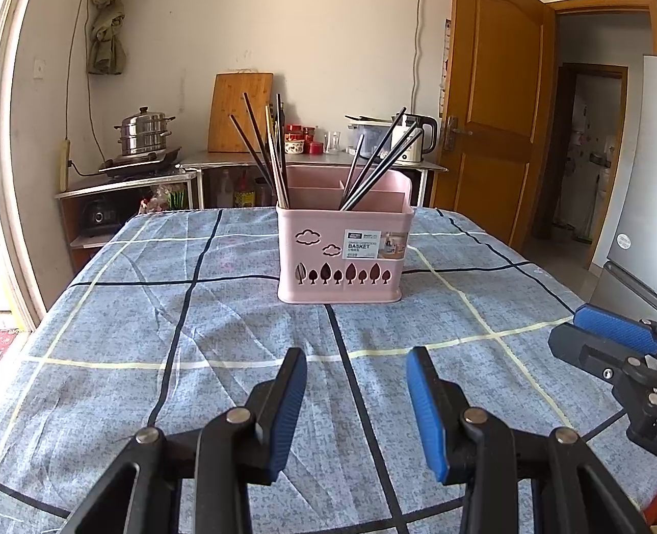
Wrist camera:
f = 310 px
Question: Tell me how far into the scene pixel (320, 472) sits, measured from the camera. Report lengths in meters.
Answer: Approximately 0.17 m.

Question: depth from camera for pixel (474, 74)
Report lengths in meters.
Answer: Approximately 1.25 m.

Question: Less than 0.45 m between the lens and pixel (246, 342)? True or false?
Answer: True.

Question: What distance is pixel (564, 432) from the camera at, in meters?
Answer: Approximately 0.06 m.

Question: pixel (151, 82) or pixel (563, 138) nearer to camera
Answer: Pixel (151, 82).

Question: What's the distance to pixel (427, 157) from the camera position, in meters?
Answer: Approximately 1.42 m.

